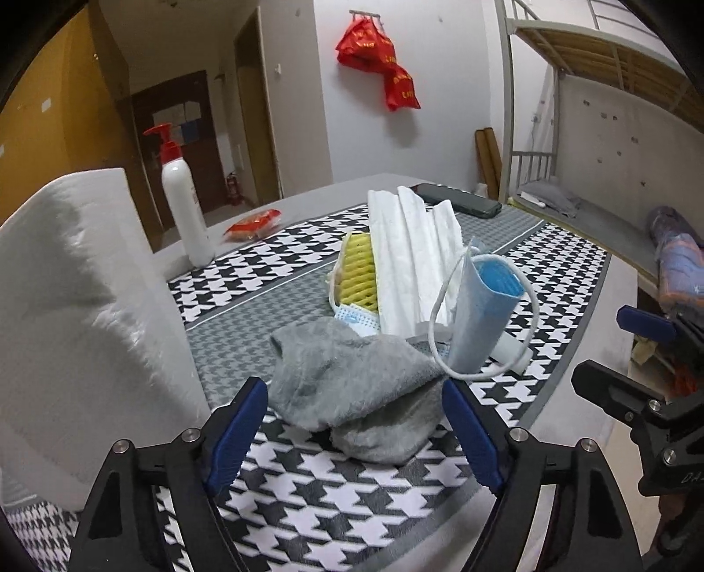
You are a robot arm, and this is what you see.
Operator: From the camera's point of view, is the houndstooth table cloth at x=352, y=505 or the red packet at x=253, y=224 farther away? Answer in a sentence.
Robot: Comparing how far the red packet at x=253, y=224 and the houndstooth table cloth at x=352, y=505 are from the camera, the farther is the red packet.
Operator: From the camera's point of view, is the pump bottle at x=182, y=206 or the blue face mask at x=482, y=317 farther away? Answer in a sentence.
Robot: Comparing how far the blue face mask at x=482, y=317 and the pump bottle at x=182, y=206 are from the camera, the farther is the pump bottle.
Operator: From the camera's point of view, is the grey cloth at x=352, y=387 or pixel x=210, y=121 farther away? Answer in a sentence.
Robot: Comparing how far pixel x=210, y=121 and the grey cloth at x=352, y=387 are from the camera, the farther is pixel x=210, y=121.
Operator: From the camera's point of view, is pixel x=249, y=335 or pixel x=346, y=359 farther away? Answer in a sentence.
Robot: Comparing how far pixel x=346, y=359 and pixel x=249, y=335 are from the camera, the farther is pixel x=249, y=335.
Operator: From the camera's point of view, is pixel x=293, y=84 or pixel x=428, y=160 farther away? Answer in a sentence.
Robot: Comparing how far pixel x=428, y=160 and pixel x=293, y=84 are from the camera, the farther is pixel x=428, y=160.
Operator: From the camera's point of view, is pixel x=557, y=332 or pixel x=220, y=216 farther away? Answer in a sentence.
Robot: Comparing how far pixel x=220, y=216 and pixel x=557, y=332 are from the camera, the farther is pixel x=220, y=216.
